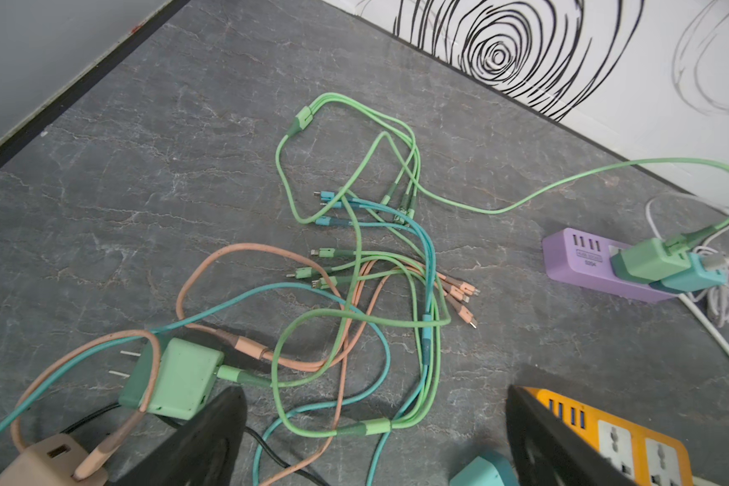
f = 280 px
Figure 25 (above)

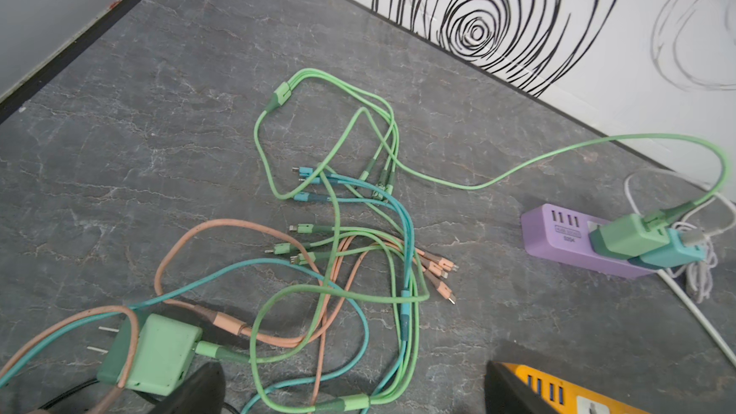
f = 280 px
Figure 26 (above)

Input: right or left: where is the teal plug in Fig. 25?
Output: Right
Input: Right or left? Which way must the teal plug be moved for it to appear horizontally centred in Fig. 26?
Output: Left
